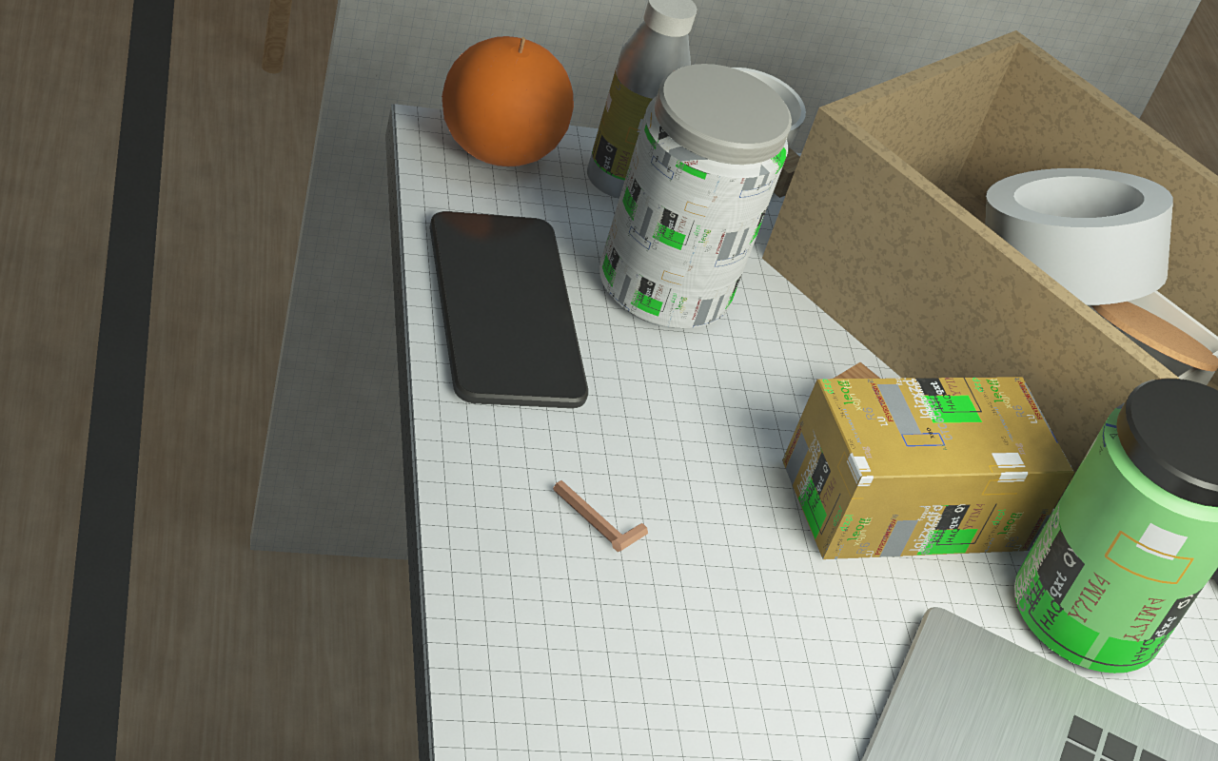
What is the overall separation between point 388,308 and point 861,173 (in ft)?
2.46

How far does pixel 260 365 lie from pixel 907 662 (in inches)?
53.11

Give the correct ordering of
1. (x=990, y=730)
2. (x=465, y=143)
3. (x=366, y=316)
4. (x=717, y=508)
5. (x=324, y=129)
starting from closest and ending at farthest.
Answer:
(x=990, y=730)
(x=717, y=508)
(x=465, y=143)
(x=324, y=129)
(x=366, y=316)

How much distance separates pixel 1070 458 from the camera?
1.10 m

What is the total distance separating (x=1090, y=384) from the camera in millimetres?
1072

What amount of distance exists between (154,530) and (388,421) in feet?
0.97

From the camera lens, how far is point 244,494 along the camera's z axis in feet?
6.79

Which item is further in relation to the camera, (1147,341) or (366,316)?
(366,316)

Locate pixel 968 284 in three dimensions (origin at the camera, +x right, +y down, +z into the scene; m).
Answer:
(0.207, -0.055, 1.112)

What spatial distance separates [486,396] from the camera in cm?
106.9

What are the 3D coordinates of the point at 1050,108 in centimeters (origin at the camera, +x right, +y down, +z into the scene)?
(28.8, -17.8, 125.9)

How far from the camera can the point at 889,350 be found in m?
1.18

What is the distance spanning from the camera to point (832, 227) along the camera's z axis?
1174mm

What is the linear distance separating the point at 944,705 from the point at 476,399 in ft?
0.99

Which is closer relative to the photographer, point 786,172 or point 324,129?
point 786,172

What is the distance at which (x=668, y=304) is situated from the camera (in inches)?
44.80

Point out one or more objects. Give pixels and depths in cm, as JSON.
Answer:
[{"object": "jar", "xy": [1129, 532], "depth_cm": 96.7}, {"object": "phone", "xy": [506, 311], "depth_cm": 112.2}]

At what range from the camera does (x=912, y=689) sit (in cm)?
98.2
